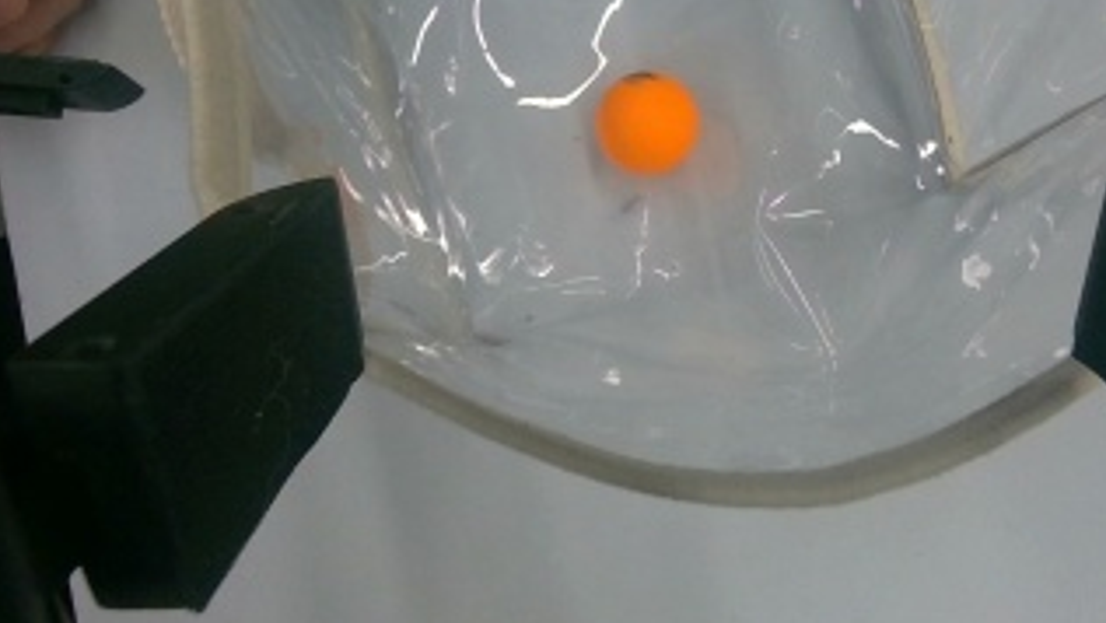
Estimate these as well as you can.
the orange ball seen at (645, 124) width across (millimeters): 40
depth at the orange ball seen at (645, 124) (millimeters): 297
